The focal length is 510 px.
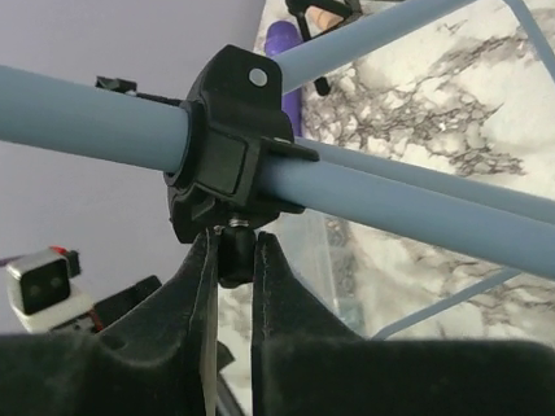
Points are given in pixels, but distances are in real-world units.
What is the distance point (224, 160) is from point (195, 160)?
0.012 m

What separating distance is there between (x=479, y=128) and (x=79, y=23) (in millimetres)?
604

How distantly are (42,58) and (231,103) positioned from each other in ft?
2.288

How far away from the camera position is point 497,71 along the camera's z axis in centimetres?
38.5

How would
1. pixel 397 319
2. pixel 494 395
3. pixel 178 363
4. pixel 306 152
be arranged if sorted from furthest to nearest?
1. pixel 397 319
2. pixel 306 152
3. pixel 178 363
4. pixel 494 395

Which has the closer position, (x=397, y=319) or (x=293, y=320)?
(x=293, y=320)

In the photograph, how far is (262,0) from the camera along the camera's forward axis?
0.839 m

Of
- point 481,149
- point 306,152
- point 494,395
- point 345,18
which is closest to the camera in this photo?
point 494,395

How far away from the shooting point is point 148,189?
837 mm

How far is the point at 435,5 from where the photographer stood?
216mm

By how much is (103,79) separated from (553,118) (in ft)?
1.701

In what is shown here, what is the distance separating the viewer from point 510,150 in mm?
367

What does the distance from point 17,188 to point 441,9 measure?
711mm

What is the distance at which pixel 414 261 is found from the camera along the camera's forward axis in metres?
0.437

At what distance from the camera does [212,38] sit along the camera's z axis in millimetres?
819

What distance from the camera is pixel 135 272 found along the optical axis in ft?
2.826

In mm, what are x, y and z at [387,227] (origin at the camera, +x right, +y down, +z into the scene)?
(28, 5, 129)

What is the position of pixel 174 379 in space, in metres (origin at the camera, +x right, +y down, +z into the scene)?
(-0.013, 0.022, 0.066)

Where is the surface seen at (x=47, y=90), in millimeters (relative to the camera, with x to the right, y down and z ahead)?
(-58, -30, 125)

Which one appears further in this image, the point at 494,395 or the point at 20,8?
the point at 20,8

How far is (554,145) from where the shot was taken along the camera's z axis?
1.106 feet

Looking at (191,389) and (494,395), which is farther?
(191,389)

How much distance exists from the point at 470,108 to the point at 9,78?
35.9 centimetres
